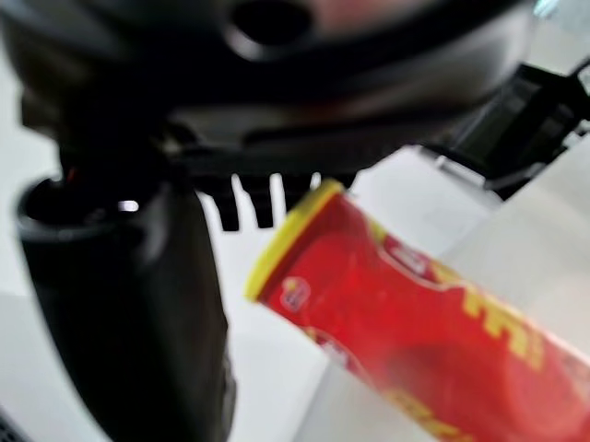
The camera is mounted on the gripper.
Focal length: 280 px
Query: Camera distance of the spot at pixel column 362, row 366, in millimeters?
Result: 105 mm
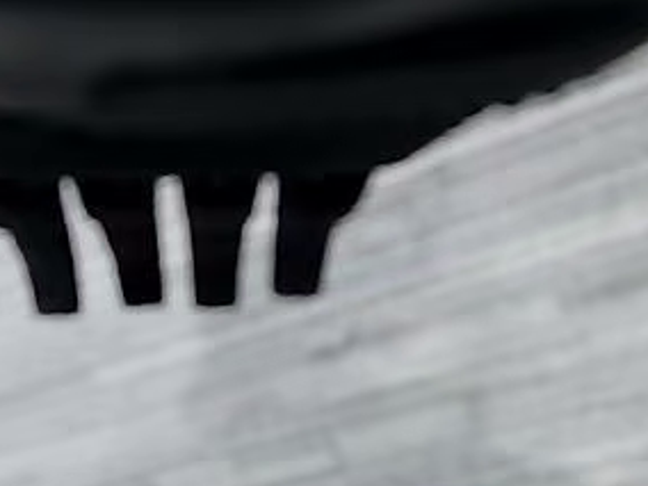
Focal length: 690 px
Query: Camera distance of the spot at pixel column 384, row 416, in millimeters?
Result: 634 mm
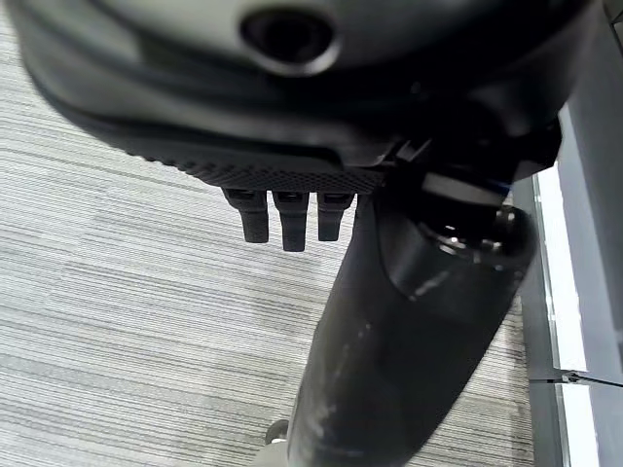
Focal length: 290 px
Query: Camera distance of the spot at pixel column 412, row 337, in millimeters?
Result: 63 mm
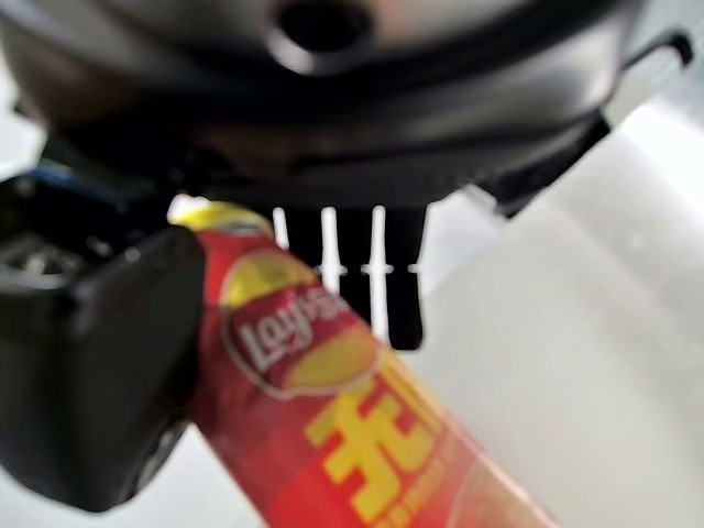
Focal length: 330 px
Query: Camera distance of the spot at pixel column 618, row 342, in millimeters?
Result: 234 mm
